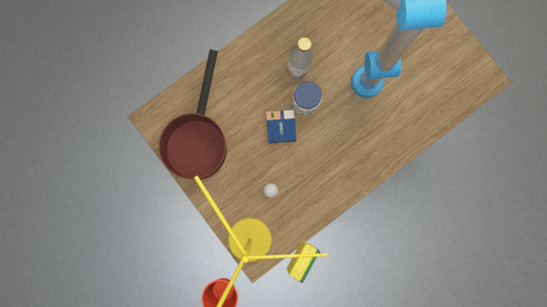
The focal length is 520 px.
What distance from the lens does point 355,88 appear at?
1.420m

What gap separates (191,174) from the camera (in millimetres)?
1413

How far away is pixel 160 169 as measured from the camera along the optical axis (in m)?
2.182

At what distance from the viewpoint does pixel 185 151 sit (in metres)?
1.418

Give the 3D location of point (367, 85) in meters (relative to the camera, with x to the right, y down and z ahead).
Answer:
(0.250, -0.180, 1.385)

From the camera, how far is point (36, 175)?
216.5 cm

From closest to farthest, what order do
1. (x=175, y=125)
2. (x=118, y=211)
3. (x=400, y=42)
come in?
1. (x=400, y=42)
2. (x=175, y=125)
3. (x=118, y=211)

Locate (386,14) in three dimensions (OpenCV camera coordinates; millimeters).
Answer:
(319, -394, 1476)

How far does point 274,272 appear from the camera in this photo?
215.4cm

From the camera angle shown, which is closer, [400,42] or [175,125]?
[400,42]

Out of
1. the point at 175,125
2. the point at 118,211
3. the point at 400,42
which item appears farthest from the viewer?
the point at 118,211

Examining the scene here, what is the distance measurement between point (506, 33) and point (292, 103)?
1.368m

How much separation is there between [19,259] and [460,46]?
1843mm

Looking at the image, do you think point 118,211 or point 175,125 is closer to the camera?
point 175,125

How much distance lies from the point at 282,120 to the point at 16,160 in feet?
4.365

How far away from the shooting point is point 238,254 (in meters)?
1.386

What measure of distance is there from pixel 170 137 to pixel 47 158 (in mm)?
1002

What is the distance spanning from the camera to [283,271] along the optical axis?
2155 mm

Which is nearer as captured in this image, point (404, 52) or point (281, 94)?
point (404, 52)

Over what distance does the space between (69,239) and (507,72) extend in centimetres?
197.8

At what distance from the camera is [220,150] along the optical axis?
1.421m

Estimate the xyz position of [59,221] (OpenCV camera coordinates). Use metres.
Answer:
(-0.879, 0.280, 2.149)

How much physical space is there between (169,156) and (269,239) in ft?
1.149
